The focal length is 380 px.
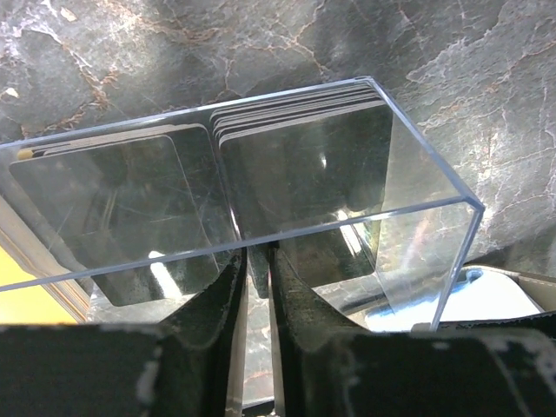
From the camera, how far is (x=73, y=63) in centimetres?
10.8

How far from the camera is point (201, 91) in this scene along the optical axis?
0.395 feet

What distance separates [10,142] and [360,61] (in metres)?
0.118

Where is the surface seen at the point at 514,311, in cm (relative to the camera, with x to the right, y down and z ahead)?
(13.0, 5.6, 20.9)

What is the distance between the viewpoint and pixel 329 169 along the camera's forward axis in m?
0.131

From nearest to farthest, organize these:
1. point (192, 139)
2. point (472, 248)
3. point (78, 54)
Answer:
point (78, 54) < point (192, 139) < point (472, 248)

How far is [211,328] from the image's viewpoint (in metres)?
0.074

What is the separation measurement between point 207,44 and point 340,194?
2.61 inches

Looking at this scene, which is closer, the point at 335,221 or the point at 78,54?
the point at 78,54

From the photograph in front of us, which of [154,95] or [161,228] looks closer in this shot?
[154,95]

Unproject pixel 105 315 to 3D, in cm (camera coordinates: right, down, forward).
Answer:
(-8.6, 5.4, 18.4)

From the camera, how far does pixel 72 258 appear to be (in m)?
0.145

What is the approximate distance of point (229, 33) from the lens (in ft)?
0.360

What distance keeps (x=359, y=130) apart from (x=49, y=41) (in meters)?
0.096

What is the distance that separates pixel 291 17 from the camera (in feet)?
0.359

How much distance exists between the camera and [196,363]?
0.142 feet

